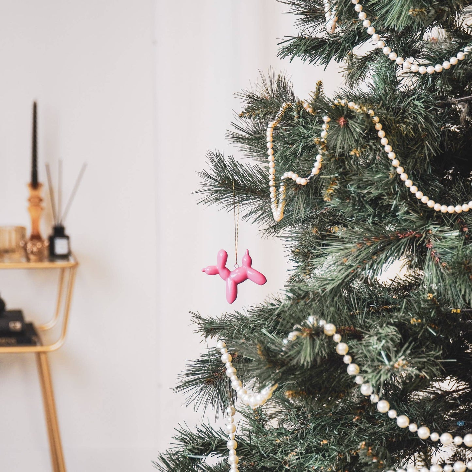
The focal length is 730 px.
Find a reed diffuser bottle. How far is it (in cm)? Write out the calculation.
Location: (59, 216)
Edge pixels: (58, 257), (62, 161)
Size in pixels = sqrt((62 - 58)^2 + (257 - 161)^2) = 96 px
Actual size: about 23.8 cm
Distance from the camera = focal length * actual size / size in pixels = 730 * 23.8 / 96 = 181.0 cm
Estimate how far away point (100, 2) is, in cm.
192.2
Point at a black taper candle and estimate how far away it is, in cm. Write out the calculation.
Location: (34, 151)
Edge pixels: (34, 187), (35, 101)
Size in pixels = sqrt((35 - 34)^2 + (187 - 101)^2) = 86 px
Actual size: about 21.5 cm
Distance from the camera = focal length * actual size / size in pixels = 730 * 21.5 / 86 = 182.5 cm
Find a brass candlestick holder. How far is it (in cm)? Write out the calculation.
Location: (36, 238)
Edge pixels: (36, 261), (37, 184)
Size in pixels = sqrt((37 - 36)^2 + (261 - 184)^2) = 77 px
Actual size: about 19.2 cm
Distance from the camera = focal length * actual size / size in pixels = 730 * 19.2 / 77 = 182.0 cm
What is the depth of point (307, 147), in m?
1.023
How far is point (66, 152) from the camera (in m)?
1.914
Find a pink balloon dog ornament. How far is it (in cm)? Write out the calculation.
Location: (234, 273)
Edge pixels: (202, 268), (267, 281)
Size in pixels = sqrt((267 - 202)^2 + (281 - 268)^2) = 66 px
Actual size: about 10.0 cm
Distance from the camera = focal length * actual size / size in pixels = 730 * 10.0 / 66 = 110.6 cm
